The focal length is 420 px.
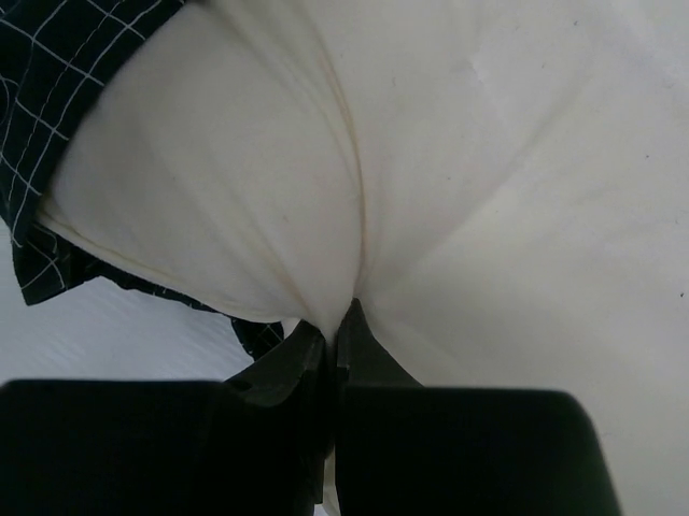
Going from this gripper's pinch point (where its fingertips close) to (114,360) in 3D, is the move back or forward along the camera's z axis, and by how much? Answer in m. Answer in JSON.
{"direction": "forward", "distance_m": 0.045}

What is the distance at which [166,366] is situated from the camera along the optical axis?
0.625ft

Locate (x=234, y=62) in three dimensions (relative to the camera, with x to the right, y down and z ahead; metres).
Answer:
(-0.047, -0.078, 0.169)

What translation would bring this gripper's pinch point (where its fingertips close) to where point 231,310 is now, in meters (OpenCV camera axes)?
(-0.039, 0.005, 0.008)

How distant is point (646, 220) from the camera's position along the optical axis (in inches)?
6.79

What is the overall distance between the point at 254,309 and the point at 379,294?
0.05 meters

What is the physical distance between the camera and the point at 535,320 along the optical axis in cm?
16.9

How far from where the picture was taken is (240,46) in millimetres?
169

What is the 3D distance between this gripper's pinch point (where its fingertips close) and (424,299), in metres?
0.04

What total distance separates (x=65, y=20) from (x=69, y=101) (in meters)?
0.04

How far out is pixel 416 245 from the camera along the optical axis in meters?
0.17

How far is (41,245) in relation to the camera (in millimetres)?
173

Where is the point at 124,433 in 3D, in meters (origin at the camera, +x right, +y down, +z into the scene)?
(-0.015, 0.013, 0.027)

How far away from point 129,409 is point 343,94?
0.551 ft

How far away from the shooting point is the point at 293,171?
166mm

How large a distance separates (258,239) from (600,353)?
6.00 inches

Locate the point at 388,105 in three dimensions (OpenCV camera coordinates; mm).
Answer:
(17, -61, 171)

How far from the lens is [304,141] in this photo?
0.559ft

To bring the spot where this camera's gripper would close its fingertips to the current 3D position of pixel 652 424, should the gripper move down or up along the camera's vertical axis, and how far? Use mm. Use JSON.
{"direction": "down", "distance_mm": 57}

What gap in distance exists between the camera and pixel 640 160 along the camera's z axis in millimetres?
174

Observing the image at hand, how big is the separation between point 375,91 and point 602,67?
0.10m

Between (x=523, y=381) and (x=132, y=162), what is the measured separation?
19.0cm
